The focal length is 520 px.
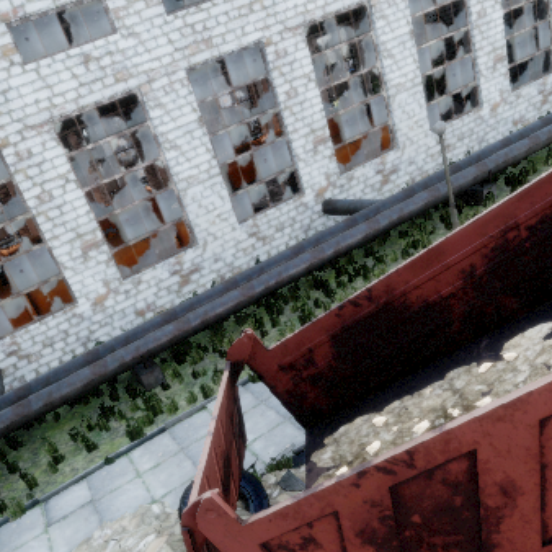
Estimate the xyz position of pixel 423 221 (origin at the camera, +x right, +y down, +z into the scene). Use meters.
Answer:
(4.82, -1.66, 18.54)

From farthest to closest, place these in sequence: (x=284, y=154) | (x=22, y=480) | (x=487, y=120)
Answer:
(x=284, y=154) > (x=487, y=120) > (x=22, y=480)

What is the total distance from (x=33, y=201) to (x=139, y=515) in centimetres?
1026

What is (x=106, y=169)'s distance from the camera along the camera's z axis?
34.6 m

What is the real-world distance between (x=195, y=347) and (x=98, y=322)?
4.70 m

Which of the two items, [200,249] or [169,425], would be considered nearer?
[169,425]

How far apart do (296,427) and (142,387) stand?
522 centimetres

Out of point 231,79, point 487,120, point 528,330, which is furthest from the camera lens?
point 231,79

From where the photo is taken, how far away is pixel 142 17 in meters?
16.1

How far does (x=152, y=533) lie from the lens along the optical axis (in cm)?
710

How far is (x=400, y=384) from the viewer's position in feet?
22.8

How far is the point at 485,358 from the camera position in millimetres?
6346

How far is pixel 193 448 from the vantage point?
33.4 feet

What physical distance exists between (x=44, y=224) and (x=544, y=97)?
21.7 meters

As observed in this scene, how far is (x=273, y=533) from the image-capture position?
4.15m

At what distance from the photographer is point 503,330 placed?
6.58m

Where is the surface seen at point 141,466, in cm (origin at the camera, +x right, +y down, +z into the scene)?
(-278, 394, 1009)

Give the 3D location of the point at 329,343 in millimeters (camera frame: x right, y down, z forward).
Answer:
(665, 924, 6881)

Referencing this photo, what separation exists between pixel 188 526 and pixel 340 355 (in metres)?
3.29

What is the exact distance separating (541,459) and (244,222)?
1561cm

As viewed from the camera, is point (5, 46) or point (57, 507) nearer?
point (57, 507)

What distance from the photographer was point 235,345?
6911 mm

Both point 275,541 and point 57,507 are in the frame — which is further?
point 57,507
